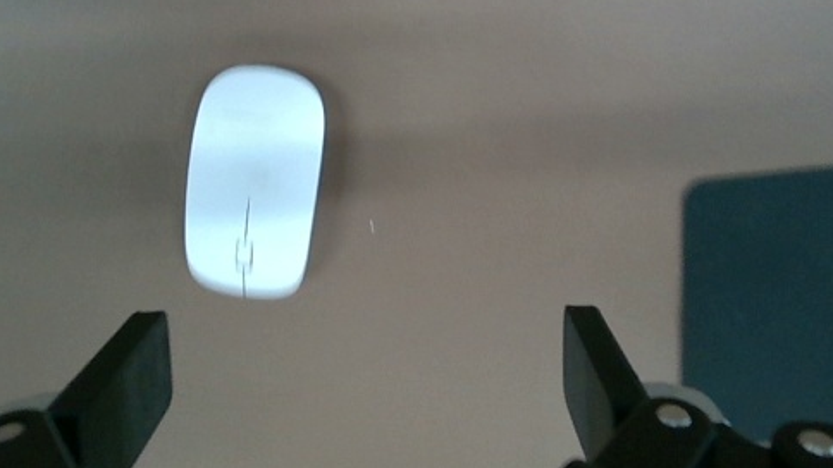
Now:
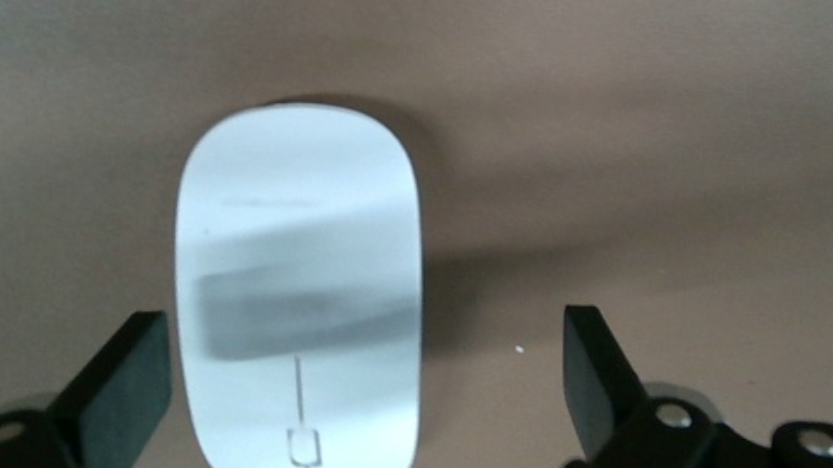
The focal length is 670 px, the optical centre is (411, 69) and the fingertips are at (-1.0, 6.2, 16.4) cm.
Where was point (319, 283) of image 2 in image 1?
[266, 166]
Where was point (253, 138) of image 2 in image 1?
[243, 83]
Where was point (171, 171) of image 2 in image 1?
[193, 92]
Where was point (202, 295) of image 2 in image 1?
[206, 160]
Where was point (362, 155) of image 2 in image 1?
[299, 104]
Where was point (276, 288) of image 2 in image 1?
[243, 164]
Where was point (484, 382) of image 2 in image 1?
[350, 246]
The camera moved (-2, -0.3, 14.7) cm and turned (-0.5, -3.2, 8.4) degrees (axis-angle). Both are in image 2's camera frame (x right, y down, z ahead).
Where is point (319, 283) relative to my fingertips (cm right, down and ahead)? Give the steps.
In image 1: (266, 166)
Lens distortion: small
Corrected for the turn = (266, 166) rotated by (0.5, 3.2, -8.4) degrees = (320, 176)
Shift in y = 176 − 283 = -107 px
Pixels from centre = 176 − 69 = 107 px
Depth = (focal length × move down − pixels from centre × move ahead) ÷ shift = (670 × (-0.3) − 107 × 14.7) ÷ (-107) = (-201 − 1572.9) ÷ (-107) = -1773.9 ÷ (-107) = 16.6 cm
Right of the camera = (x − centre x) × depth ÷ focal length = (319 − 411) × 16.6 ÷ 670 = -2.3 cm
Down from the camera = (y − centre y) × depth ÷ focal length = (283 − 69) × 16.6 ÷ 670 = 5.3 cm
Offset = (right, down, depth) − fingertips = (-2.3, 5.3, 16.6) − (-1.0, 6.2, 16.4) = (-1.3, -0.9, 0.2) cm
Between the fingers? yes
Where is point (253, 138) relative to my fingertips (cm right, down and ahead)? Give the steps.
In image 1: (243, 83)
Lens distortion: small
Corrected for the turn = (243, 83) rotated by (0.5, 3.2, -8.4) degrees = (286, 98)
Shift in y = 98 − 138 = -40 px
Pixels from centre = 98 − 69 = 29 px
Depth = (focal length × move down − pixels from centre × move ahead) ÷ shift = (670 × (-0.3) − 29 × 14.7) ÷ (-40) = (-201 − 426.3) ÷ (-40) = -627.3 ÷ (-40) = 15.7 cm
Right of the camera = (x − centre x) × depth ÷ focal length = (253 − 411) × 15.7 ÷ 670 = -3.7 cm
Down from the camera = (y − centre y) × depth ÷ focal length = (138 − 69) × 15.7 ÷ 670 = 1.6 cm
Offset = (right, down, depth) − fingertips = (-3.7, 1.6, 15.7) − (-1.0, 6.2, 16.4) = (-2.7, -4.6, -0.7) cm
Between the fingers? no
